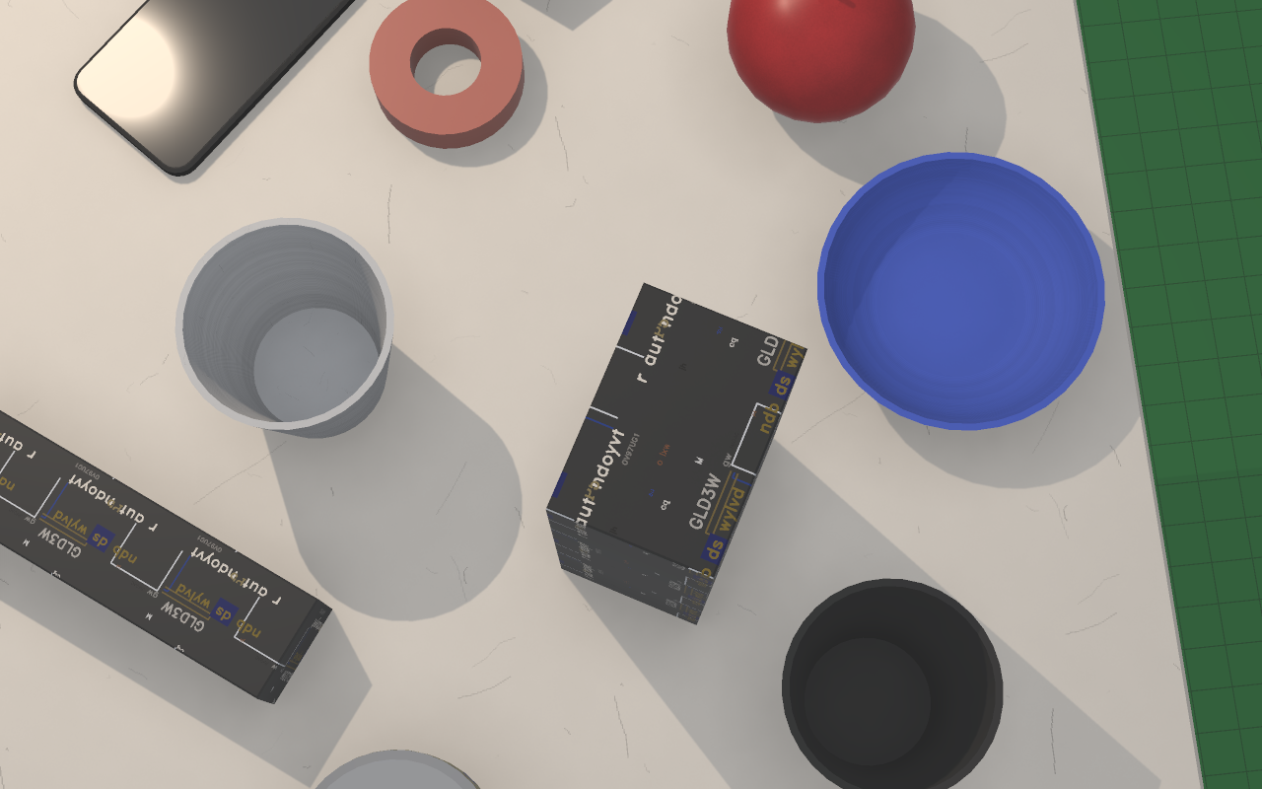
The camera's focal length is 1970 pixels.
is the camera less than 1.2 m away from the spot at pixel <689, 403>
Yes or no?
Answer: yes
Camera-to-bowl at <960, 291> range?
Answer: Around 0.874 m.
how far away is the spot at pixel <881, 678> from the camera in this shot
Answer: 0.839 m, roughly.
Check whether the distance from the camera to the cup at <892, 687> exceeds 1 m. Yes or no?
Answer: no
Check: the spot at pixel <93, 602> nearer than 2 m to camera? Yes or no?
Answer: yes
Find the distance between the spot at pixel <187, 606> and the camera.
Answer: About 0.808 m.
